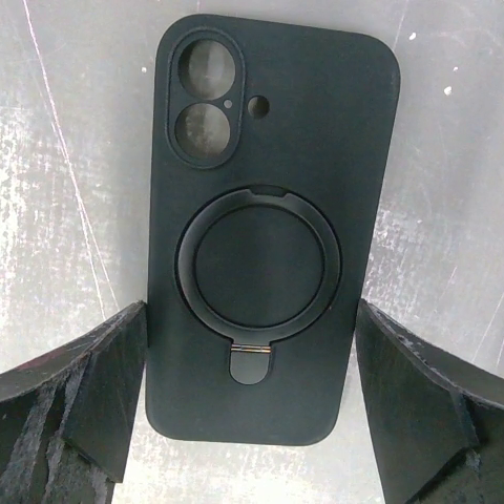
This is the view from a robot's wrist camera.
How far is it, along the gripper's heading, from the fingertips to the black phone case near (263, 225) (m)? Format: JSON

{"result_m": 0.015}

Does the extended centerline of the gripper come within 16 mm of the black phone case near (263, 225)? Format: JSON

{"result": false}

